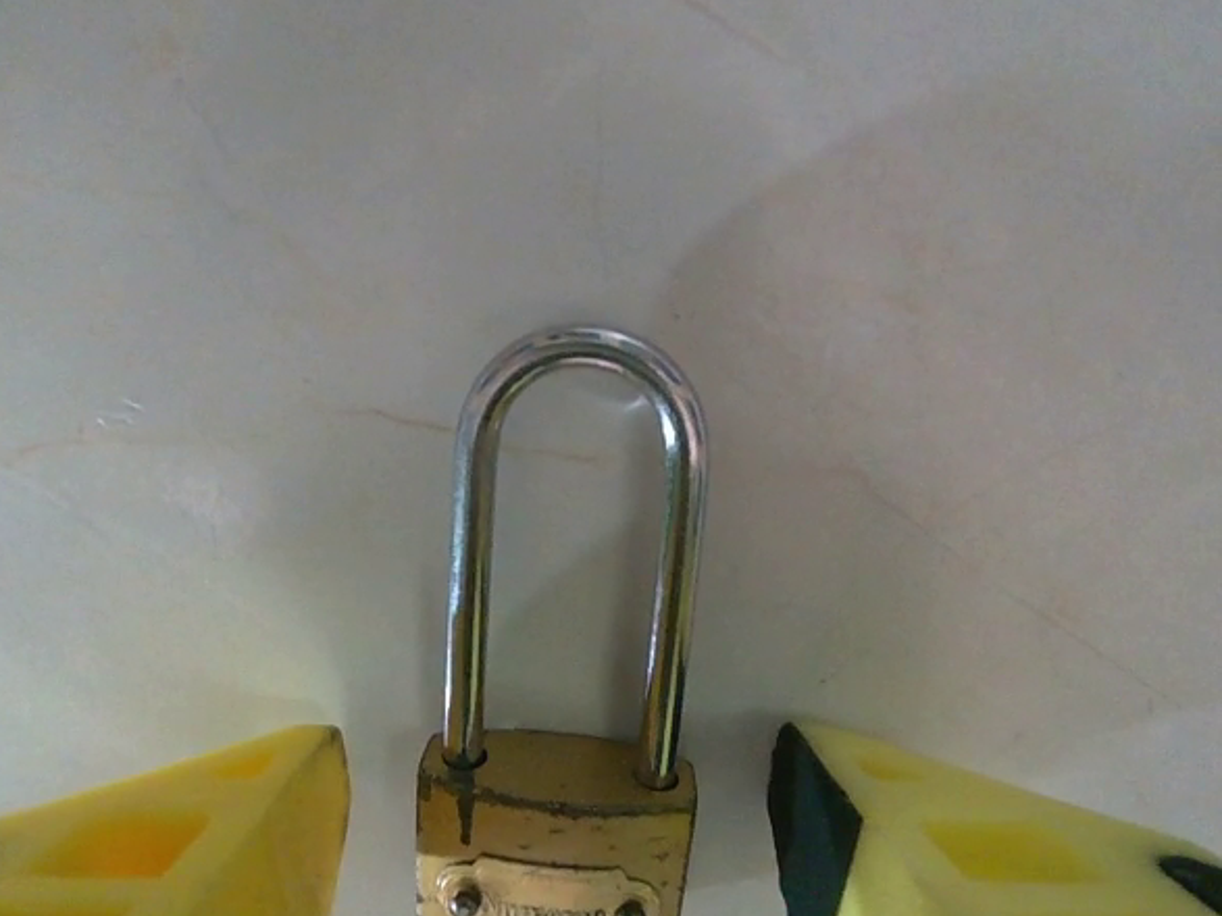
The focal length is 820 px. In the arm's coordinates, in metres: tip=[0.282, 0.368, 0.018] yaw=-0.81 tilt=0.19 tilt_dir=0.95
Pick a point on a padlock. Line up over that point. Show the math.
Padlock: pixel (552, 837)
Spot straight below the gripper: (563, 767)
Offset right in the image ≈ -0.001 m
Offset up in the image ≈ -0.001 m
Image right, in the arm's axes = (cos(yaw), sin(yaw)) = (cos(-0.81), sin(-0.81)) = (0.689, -0.724)
Image up, in the arm's axes = (-sin(yaw), cos(yaw)) = (0.724, 0.689)
Move = offset right * image right + offset up * image up = -0.001 * (0.689, -0.724) + (-0.001) * (0.724, 0.689) = (-0.001, 0.000) m
Goal = tip + move = (0.282, 0.368) + (-0.001, 0.000) = (0.281, 0.368) m
Distance to move = sqrt((-0.001)^2 + 0.000^2) = 0.001 m
Lined up before moving (within 0.02 m)? 0.001 < 0.02, so yes
